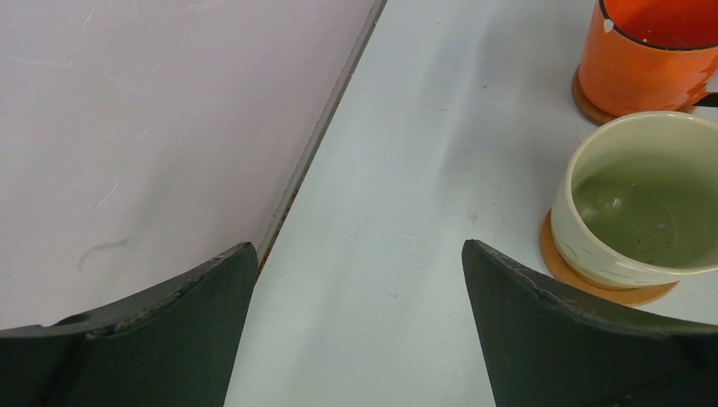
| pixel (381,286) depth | 12.1 in |
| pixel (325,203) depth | 13.8 in |
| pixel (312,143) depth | 15.8 in |
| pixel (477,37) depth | 14.3 in |
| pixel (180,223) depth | 12.4 in |
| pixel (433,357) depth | 10.8 in |
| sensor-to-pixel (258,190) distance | 14.9 in |
